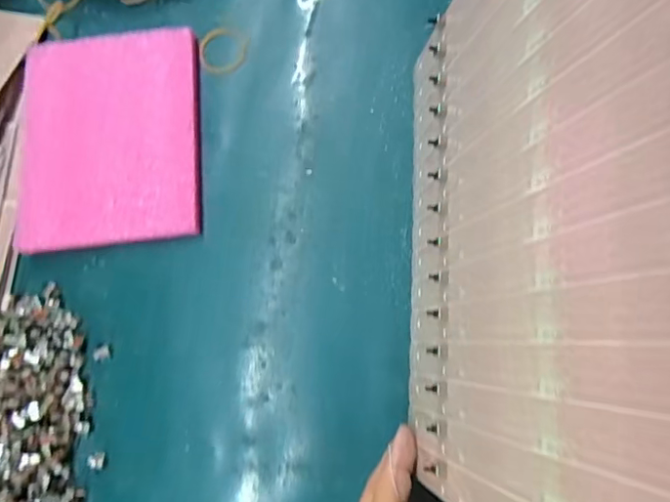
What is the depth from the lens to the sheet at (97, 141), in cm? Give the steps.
Edge pixels: (112, 34), (110, 246)
Real size across the line of sight ≈ 13.5 cm
Size in pixels = sqrt((112 - 110)^2 + (246 - 34)^2) = 212 px
Focal length ≈ 550 px
Depth = focal length * real size / size in pixels = 550 * 13.5 / 212 = 35.0 cm
